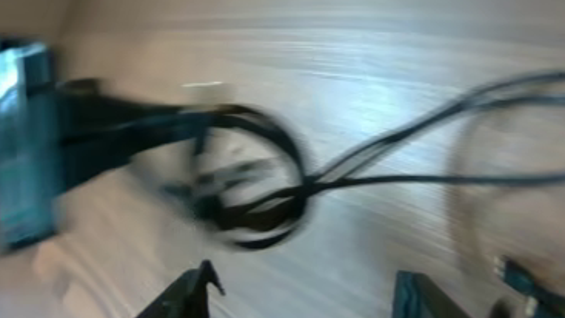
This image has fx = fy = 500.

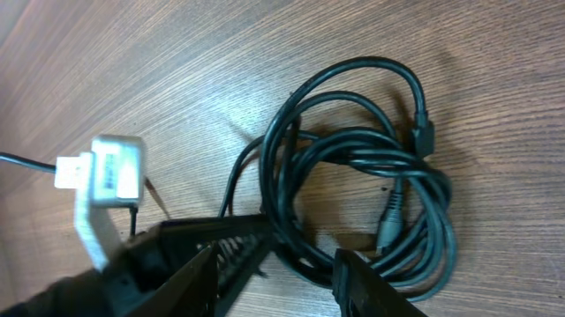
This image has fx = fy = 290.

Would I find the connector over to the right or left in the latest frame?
right
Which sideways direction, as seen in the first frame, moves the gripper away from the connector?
left
